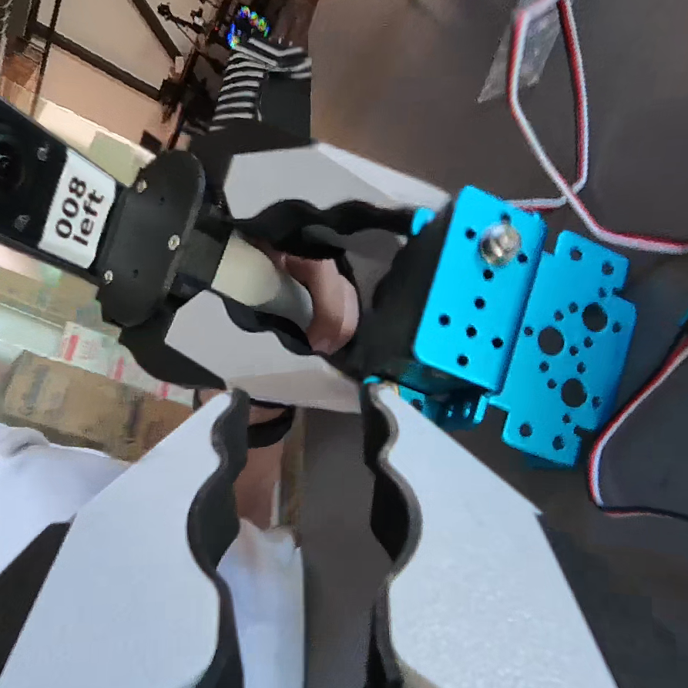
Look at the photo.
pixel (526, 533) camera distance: 8.9 cm
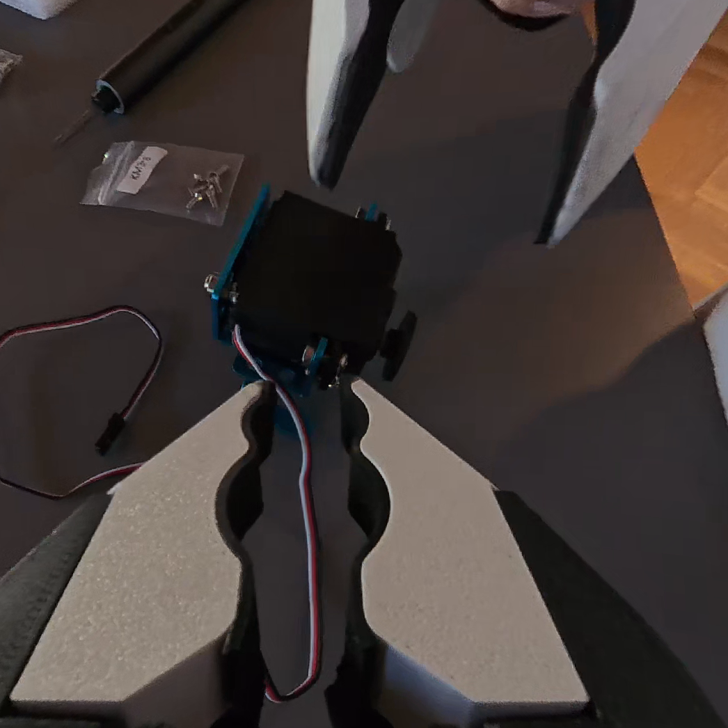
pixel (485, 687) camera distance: 6.2 cm
